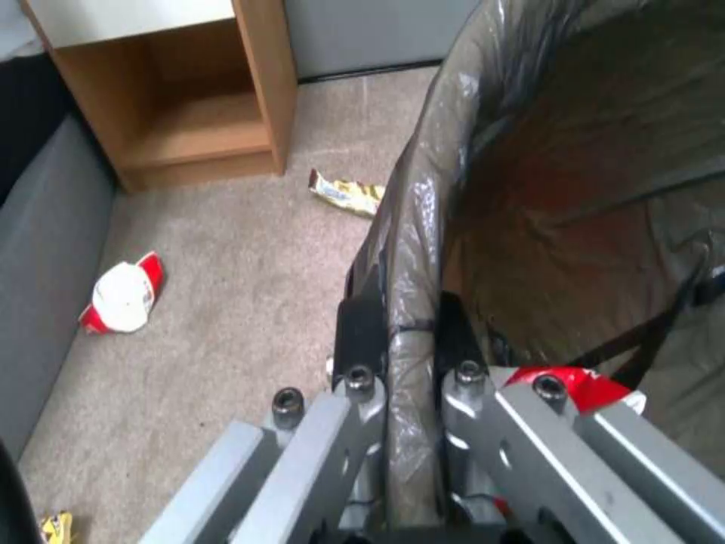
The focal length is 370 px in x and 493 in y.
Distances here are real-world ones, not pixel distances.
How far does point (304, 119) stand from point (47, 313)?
608mm

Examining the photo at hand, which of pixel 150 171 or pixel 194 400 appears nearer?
pixel 194 400

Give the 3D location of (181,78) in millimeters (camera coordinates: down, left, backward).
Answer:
(-402, 487, -997)

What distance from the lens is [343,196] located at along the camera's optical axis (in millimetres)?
749

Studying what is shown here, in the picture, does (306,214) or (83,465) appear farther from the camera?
(306,214)

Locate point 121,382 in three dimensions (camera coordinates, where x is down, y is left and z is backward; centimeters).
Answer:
(13.6, 40.9, -62.9)

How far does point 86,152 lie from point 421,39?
80.3cm

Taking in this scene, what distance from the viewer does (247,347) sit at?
2.069ft

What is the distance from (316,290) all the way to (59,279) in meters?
0.47

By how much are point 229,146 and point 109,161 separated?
280mm

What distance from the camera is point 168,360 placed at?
0.64 meters

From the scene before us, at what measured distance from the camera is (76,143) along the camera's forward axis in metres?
0.74

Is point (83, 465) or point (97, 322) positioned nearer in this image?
point (83, 465)

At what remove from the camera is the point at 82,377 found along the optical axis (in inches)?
25.32

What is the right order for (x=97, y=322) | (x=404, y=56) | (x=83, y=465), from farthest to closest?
(x=404, y=56) → (x=97, y=322) → (x=83, y=465)

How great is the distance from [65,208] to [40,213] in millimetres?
55

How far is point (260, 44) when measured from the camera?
707mm

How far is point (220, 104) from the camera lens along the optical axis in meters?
0.91

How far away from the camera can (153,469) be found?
55.0 cm

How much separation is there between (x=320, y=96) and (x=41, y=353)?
72.5cm

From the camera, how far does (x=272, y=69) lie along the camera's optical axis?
78.0cm

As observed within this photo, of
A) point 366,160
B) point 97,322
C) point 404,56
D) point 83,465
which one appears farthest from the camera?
point 404,56

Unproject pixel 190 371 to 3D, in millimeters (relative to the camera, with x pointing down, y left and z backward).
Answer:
(120, 288, -623)
